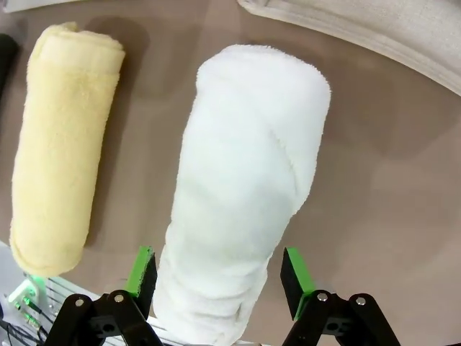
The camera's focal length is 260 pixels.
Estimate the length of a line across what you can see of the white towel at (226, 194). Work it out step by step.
True size ≈ 7.1 cm
Edges: (176, 184), (298, 210)
Apparent size = √((298 - 176)² + (210 - 184)²) = 125 px
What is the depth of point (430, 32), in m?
0.128
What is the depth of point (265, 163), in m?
0.131
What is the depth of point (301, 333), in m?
0.075
